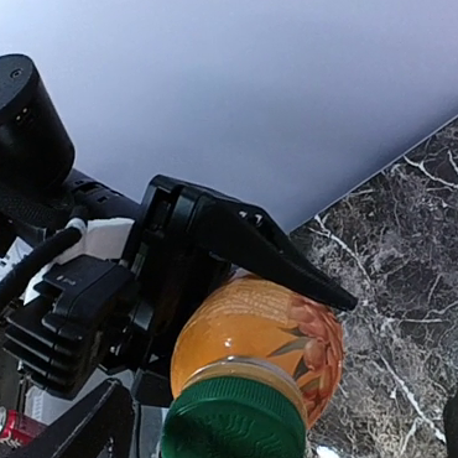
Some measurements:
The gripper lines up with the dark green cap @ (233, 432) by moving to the left.
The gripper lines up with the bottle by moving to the left.
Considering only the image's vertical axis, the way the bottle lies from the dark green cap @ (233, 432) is up.
